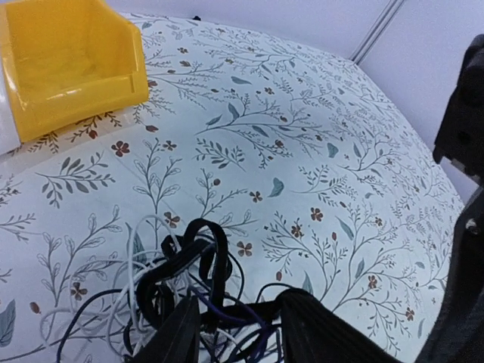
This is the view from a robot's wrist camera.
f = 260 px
Image-frame vertical shift to point the jaws at the yellow bin at pixel 68,60: Up
the yellow bin at pixel 68,60 lateral displacement relative to the gripper: Left by 20.6 cm
TCP advance needed to reach the yellow bin at pixel 68,60: 21.4 cm
